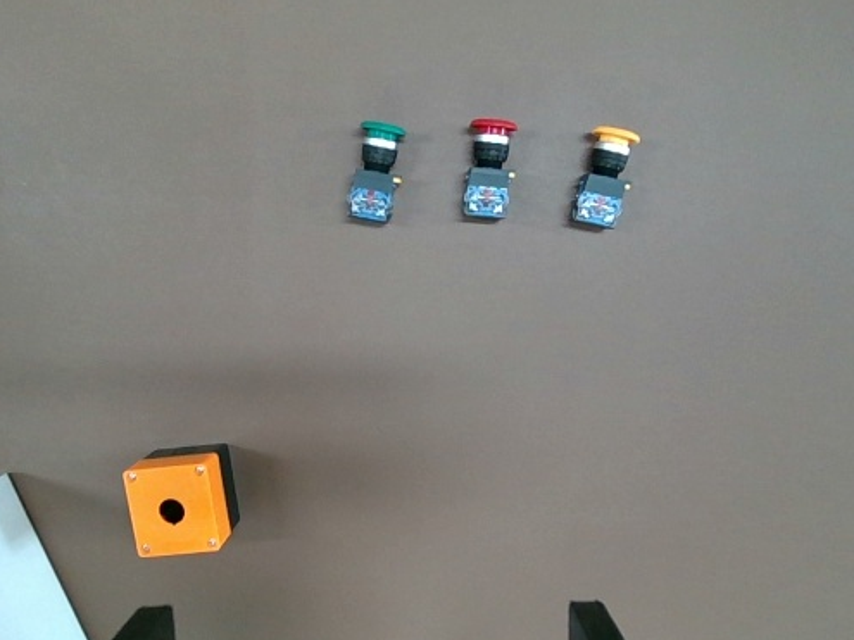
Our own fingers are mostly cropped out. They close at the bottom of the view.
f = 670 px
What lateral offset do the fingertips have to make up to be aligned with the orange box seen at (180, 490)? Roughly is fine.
left by 18 cm

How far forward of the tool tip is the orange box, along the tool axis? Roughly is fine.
39 cm

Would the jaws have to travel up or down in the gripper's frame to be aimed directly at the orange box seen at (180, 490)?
down

